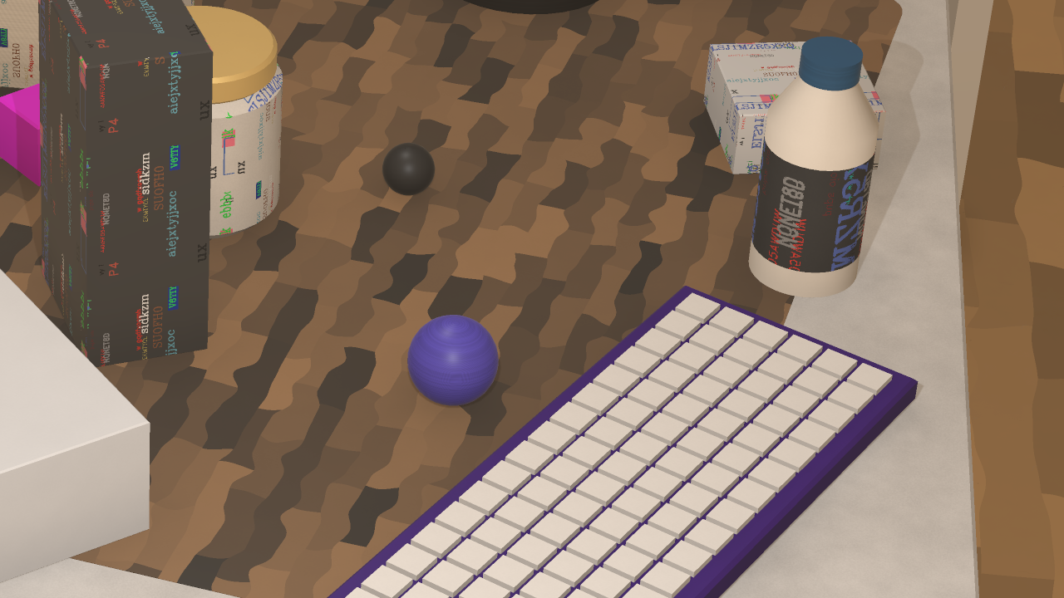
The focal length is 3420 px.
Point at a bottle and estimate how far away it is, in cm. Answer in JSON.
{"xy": [815, 175], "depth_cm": 166.8}
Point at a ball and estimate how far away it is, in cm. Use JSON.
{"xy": [452, 360], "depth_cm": 158.4}
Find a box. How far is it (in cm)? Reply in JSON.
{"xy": [125, 174], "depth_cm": 156.2}
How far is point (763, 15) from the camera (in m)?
1.941
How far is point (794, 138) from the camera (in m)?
1.662
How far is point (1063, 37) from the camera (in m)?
3.775
